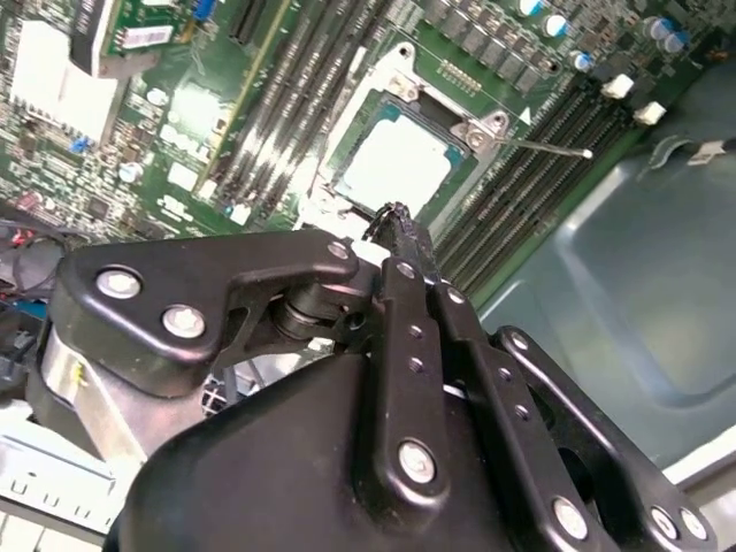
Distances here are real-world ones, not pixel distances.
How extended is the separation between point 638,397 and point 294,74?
7.73 inches

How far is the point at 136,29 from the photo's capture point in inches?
6.29

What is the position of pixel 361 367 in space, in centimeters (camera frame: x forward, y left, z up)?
(8.8, 0.1, -1.8)

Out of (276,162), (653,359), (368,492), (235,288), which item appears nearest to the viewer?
(368,492)

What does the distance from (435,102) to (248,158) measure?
98mm

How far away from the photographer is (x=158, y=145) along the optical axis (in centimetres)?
24.0

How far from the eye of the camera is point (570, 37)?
7.97 inches

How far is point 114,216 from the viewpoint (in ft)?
0.862

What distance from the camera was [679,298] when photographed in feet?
0.536

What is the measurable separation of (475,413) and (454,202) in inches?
6.62

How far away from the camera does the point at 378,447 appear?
6.3 centimetres

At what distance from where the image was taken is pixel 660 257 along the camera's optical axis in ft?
0.594

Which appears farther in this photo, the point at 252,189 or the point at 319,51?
the point at 252,189

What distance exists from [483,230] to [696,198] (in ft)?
0.320

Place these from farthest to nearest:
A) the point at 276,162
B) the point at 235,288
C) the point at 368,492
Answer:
the point at 276,162, the point at 235,288, the point at 368,492

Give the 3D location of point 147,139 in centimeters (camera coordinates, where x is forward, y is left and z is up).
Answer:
(23.8, 11.5, 7.0)

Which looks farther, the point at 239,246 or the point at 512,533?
the point at 239,246

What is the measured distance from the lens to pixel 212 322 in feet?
0.247

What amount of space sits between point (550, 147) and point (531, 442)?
0.133 m

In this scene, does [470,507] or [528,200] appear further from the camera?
[528,200]

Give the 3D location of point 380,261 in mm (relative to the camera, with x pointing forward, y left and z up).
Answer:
(137, -4, 3)

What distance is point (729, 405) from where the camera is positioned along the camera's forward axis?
12.4 centimetres

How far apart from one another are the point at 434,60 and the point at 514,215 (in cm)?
9.0
